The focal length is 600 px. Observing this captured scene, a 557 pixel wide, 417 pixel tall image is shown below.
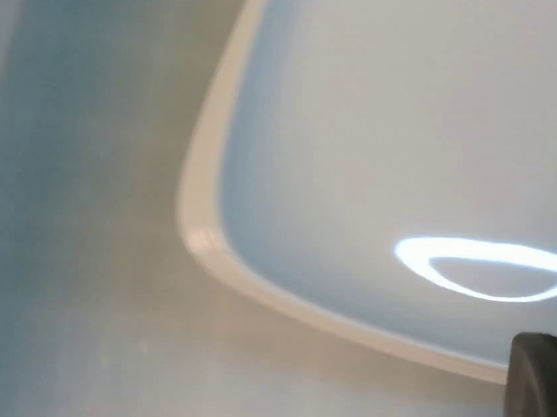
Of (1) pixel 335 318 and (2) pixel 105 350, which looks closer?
(1) pixel 335 318

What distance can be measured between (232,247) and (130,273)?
0.261 ft

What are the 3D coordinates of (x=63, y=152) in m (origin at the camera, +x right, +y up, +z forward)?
(-0.092, 0.024, 0.270)

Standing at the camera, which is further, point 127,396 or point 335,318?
point 127,396

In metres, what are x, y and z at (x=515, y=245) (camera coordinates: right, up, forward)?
(0.095, -0.015, 0.235)

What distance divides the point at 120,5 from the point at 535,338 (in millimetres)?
241

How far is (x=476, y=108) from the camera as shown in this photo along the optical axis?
239 mm

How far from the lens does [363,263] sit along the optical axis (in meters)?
0.221

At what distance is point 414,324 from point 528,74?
0.378 ft

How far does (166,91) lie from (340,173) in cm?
10.4

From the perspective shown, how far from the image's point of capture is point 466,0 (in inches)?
9.57

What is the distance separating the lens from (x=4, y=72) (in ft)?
0.884

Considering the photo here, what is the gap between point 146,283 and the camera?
269 millimetres

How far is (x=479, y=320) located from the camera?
0.748 ft

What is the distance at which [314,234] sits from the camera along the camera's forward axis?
0.219 metres

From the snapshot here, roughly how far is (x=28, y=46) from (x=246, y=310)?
0.489 ft

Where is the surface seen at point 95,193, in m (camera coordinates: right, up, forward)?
(-0.079, 0.007, 0.270)

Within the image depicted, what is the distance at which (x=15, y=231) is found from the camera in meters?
0.262

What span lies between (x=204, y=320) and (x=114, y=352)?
0.130ft

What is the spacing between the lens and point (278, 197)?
21.7cm

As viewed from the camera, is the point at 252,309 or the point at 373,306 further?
the point at 252,309
